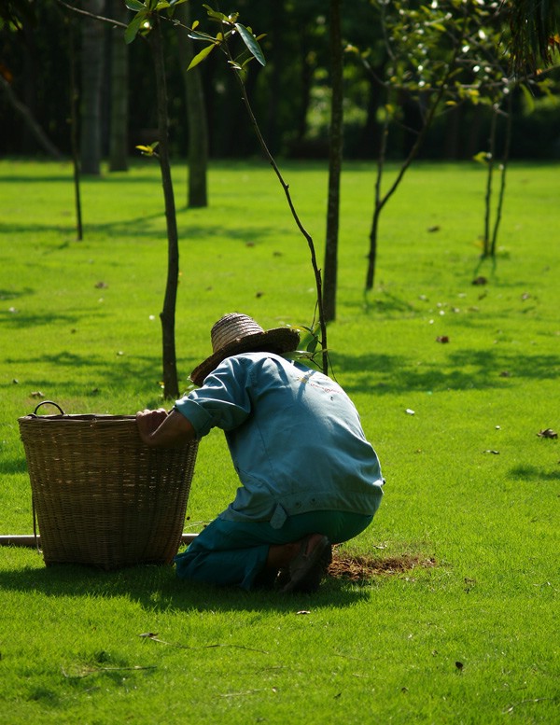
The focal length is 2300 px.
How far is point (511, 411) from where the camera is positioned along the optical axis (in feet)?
58.0

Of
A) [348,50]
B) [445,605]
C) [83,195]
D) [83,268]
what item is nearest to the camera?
[445,605]

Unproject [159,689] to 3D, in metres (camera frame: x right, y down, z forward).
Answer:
(-0.41, 1.11, 7.83)

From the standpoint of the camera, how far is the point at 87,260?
3294 centimetres

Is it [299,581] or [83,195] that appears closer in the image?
[299,581]

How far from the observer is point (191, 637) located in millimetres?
8766

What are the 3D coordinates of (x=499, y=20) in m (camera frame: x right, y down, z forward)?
(2.86, -4.45, 29.86)

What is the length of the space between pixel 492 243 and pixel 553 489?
21865 mm

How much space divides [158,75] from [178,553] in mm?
6172

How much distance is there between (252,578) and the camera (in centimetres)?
1016

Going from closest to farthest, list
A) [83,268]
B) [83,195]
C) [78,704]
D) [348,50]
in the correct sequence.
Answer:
[78,704], [348,50], [83,268], [83,195]

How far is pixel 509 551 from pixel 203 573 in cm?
179

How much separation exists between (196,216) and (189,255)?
28.2 ft

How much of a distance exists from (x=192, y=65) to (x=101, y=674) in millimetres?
3821

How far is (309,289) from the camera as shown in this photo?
29.0 metres

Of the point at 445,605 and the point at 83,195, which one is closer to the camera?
the point at 445,605

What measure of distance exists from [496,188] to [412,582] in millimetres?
47838

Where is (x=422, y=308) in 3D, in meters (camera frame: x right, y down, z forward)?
(1.69, -0.64, 27.31)

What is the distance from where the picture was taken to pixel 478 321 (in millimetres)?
25750

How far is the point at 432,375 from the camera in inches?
794

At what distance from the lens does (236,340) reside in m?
10.7

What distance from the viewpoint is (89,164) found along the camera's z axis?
60.9m

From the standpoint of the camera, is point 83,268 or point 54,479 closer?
point 54,479
